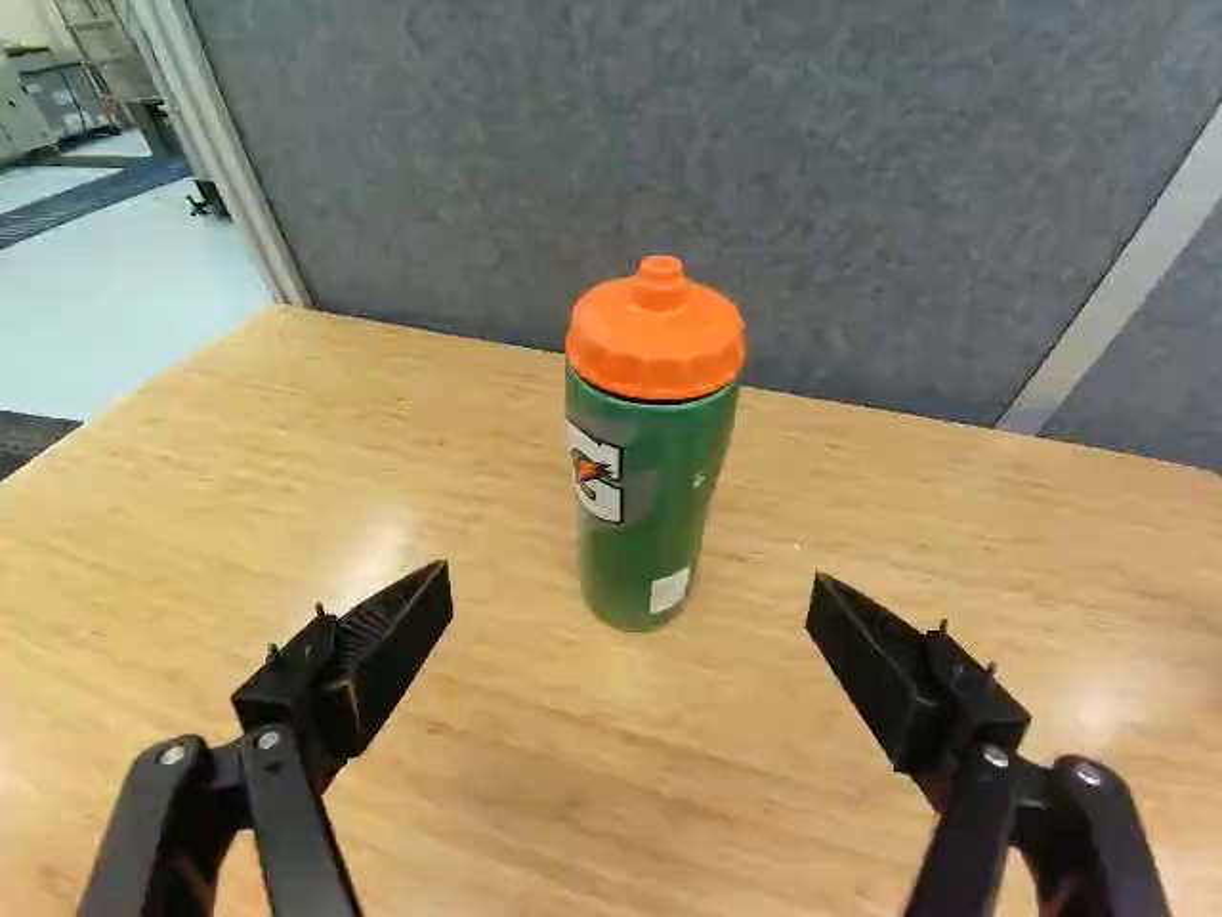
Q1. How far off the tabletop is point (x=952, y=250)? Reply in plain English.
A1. Its height is 14.6 cm.

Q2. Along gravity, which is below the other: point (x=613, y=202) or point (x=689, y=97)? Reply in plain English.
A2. Point (x=613, y=202) is lower.

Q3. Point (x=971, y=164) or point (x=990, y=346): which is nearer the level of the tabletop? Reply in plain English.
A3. It's point (x=990, y=346).

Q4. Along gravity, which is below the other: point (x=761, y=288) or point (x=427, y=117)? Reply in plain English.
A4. Point (x=761, y=288) is lower.

